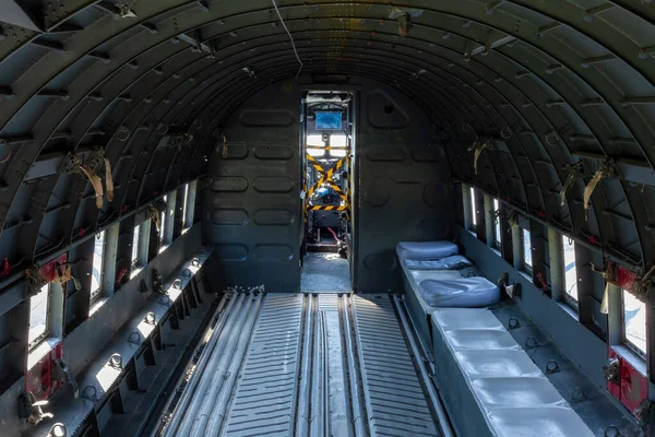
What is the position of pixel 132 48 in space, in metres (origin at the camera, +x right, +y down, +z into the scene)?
(-1.77, -1.55, 5.62)

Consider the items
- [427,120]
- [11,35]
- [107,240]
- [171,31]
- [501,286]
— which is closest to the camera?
[11,35]

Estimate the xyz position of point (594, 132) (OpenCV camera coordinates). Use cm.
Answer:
(254, -82, 587)

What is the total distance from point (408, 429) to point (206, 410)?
269cm

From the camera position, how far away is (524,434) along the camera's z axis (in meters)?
5.39

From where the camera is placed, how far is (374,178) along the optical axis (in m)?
13.4

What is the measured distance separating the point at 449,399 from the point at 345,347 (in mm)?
2963

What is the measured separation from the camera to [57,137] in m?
5.97

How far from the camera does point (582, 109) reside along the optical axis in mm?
5887

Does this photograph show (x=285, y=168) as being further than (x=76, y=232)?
Yes

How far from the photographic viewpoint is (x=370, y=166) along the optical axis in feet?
43.9

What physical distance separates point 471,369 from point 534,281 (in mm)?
2874

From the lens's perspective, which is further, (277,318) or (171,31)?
(277,318)

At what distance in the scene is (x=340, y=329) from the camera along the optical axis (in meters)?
11.6

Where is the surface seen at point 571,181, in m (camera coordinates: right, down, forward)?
(2.69, -0.40, 6.80)

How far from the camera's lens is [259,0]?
568 cm

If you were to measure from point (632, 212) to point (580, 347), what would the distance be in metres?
2.56

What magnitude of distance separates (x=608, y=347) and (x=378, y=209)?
7165mm

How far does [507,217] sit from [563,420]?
16.5ft

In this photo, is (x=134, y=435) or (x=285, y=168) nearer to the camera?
(x=134, y=435)

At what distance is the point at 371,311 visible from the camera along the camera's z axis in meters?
12.5

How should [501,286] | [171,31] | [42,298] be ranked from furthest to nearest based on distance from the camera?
[501,286], [42,298], [171,31]

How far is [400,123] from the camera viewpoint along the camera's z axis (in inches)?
522
